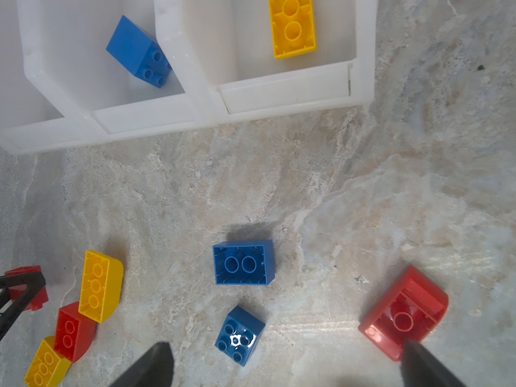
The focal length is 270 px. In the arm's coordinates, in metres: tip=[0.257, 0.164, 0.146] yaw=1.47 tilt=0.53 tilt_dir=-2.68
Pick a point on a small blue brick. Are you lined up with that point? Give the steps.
Small blue brick: at (238, 336)
Spot straight below the gripper: (333, 265)
Offset right in the image: about -0.078 m
Offset up in the image: about -0.059 m
Image right, in the arm's axes = (cos(yaw), sin(yaw)) = (cos(1.47), sin(1.47)) = (0.101, 0.995)
Image up, in the arm's axes = (-sin(yaw), cos(yaw)) = (-0.995, 0.101)
Move = offset right * image right + offset up * image up = -0.078 * (0.101, 0.995) + (-0.059) * (-0.995, 0.101) = (0.051, -0.084) m
New position = tip + move = (0.257, 0.164) + (0.051, -0.084) = (0.308, 0.080) m
Length of the move = sqrt(0.051^2 + (-0.084)^2) = 0.098 m
Lined up (within 0.02 m)? 0.098 >= 0.02, so no
